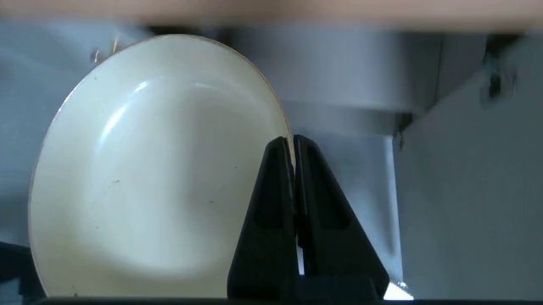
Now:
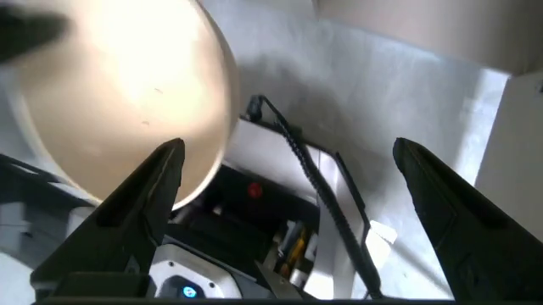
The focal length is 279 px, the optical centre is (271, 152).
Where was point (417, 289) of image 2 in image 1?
out of view
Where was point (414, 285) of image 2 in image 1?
out of view
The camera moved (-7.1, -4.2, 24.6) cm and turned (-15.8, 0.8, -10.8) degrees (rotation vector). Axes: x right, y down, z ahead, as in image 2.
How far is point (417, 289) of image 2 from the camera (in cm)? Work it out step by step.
Match in image 1: out of view, so can't triangulate
Depth by eye ~ 72.5 cm
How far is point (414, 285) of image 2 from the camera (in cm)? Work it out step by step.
Match in image 1: out of view, so can't triangulate
Depth by eye ~ 72.8 cm
